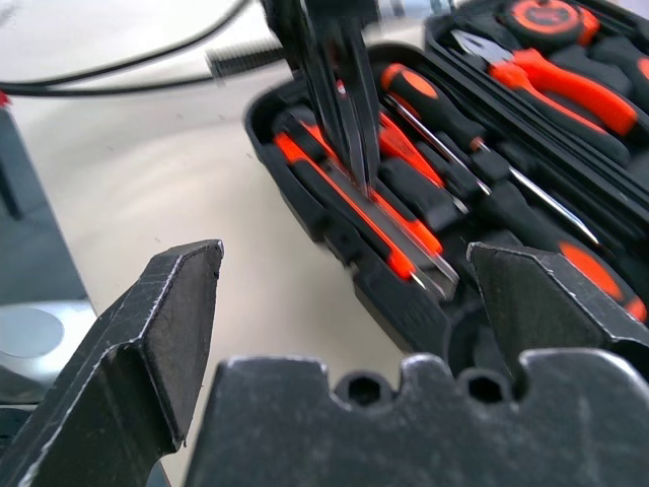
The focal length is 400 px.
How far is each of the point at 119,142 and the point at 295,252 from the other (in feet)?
0.509

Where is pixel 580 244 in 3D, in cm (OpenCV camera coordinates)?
(12.9, 0.2, 19.8)

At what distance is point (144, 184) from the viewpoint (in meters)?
0.259

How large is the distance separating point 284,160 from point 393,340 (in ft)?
0.385

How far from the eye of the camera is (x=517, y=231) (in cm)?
20.7

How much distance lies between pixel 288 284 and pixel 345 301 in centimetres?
3.2

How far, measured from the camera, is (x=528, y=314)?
0.077m

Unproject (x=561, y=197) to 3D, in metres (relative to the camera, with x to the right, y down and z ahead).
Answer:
(0.134, -0.024, 0.224)

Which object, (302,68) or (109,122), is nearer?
(302,68)

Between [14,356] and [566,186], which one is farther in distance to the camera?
[14,356]

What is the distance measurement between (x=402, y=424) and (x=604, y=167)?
9.23 inches

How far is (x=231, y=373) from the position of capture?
52 millimetres

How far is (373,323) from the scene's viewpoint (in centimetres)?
20.7

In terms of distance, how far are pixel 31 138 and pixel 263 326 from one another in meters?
0.224

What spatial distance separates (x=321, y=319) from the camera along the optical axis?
20.8cm

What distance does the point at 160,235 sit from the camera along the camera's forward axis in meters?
0.237

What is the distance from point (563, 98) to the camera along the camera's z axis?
0.855ft

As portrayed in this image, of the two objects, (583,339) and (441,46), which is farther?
(441,46)

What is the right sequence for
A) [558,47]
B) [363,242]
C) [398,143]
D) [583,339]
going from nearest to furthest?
[583,339] < [363,242] < [398,143] < [558,47]

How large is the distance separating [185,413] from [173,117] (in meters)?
0.265

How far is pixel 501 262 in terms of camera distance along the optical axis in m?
0.088

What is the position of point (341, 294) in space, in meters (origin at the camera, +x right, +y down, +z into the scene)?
(0.011, 0.029, 0.216)

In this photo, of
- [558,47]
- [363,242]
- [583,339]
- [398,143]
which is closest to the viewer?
[583,339]
